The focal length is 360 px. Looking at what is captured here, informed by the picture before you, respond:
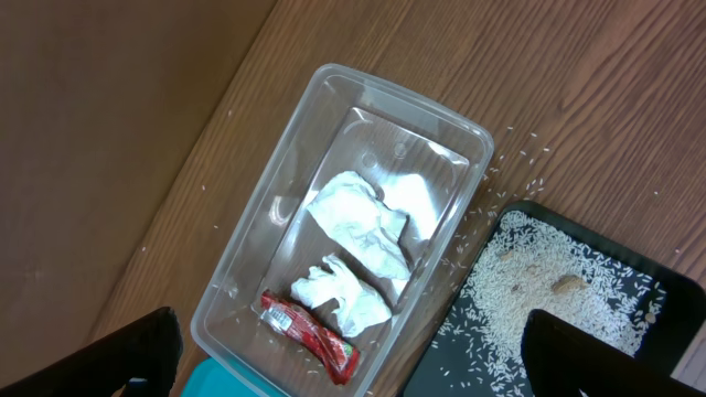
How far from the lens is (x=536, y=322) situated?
0.089 meters

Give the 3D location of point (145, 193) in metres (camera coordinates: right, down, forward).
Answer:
(-0.272, -0.004, 0.474)

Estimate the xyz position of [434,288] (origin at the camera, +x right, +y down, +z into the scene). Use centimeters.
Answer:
(9.5, 10.3, 40.3)

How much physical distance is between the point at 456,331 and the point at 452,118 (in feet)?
0.753

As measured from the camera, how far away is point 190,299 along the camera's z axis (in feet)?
1.595

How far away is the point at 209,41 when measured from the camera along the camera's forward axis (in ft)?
1.403

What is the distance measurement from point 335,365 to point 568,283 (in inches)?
10.42

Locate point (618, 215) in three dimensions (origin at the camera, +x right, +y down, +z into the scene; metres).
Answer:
(0.272, 0.019, 0.359)

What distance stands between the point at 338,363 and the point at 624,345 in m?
0.293

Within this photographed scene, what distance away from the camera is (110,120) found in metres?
0.375

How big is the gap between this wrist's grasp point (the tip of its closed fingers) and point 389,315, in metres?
0.319

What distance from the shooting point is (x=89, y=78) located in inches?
13.17

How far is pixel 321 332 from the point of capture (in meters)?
0.412

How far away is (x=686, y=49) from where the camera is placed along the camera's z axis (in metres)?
0.354

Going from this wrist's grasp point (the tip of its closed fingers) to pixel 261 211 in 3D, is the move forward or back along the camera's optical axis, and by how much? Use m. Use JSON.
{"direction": "forward", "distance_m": 0.286}

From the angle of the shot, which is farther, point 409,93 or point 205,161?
point 205,161

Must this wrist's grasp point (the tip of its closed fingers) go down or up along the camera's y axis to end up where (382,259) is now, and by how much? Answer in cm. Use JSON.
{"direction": "down", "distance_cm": 3.2}

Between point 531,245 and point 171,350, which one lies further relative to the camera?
point 531,245

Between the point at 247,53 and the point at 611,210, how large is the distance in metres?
0.476

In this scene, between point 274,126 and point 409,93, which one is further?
point 274,126

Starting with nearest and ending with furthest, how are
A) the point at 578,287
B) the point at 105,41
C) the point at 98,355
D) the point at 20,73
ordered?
the point at 98,355
the point at 20,73
the point at 105,41
the point at 578,287

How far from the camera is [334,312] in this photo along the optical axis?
0.417m

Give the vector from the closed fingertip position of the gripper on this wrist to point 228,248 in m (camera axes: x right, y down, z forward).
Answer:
(-0.122, 0.018, 0.268)

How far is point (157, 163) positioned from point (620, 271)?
1.784 ft

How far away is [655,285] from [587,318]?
0.228 ft

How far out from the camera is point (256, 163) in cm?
47.3

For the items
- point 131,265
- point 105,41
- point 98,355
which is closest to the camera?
point 98,355
